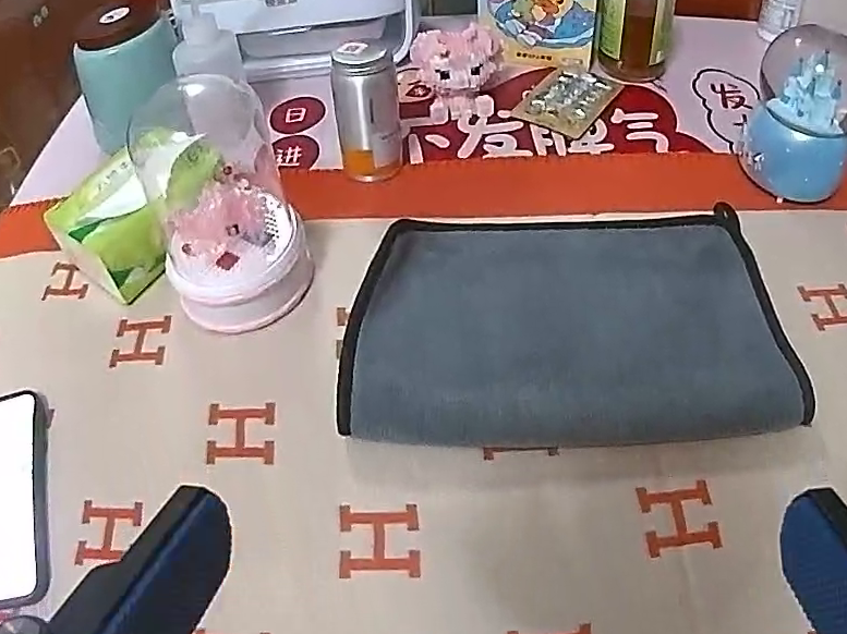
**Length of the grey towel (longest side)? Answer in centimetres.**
29.6 cm.

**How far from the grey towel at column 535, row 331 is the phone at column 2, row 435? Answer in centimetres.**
39.0 cm.

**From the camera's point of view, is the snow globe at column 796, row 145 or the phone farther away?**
The snow globe.

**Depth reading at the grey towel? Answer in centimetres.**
44.5 cm.

